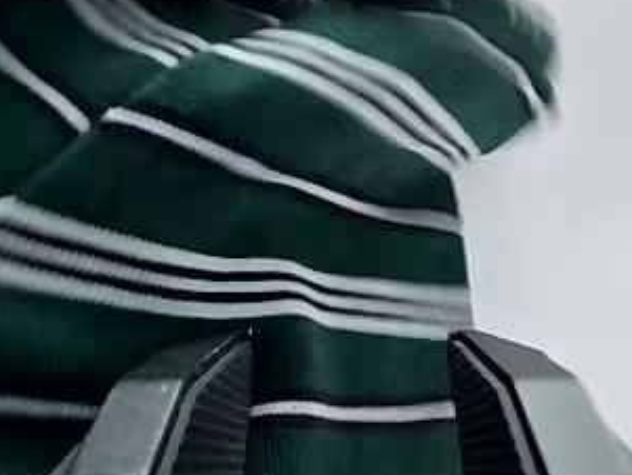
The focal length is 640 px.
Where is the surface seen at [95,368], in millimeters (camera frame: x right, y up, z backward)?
(-33, -20, -96)

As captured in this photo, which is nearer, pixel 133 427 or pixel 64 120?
pixel 133 427

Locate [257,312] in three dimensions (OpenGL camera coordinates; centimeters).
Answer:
(-1.0, -1.3, -11.0)

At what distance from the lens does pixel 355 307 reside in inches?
4.49

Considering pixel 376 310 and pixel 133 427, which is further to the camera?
pixel 376 310

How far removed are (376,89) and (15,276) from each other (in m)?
0.075

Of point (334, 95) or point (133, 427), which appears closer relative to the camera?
point (133, 427)

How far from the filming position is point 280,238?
110 millimetres

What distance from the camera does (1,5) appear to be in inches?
3.94

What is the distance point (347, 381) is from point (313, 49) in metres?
0.064

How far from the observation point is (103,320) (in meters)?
0.095

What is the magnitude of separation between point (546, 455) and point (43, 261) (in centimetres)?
6.8

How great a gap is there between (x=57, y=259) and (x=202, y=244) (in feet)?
0.071

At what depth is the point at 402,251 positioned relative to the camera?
125 mm

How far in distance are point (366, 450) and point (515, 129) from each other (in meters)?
0.103

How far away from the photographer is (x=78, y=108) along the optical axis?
3.93 inches

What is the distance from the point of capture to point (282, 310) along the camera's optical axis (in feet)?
0.364

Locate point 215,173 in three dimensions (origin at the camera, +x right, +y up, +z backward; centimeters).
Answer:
(-1.6, 1.0, -10.6)

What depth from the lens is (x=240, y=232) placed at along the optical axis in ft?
0.348

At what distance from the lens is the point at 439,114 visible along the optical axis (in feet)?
0.463
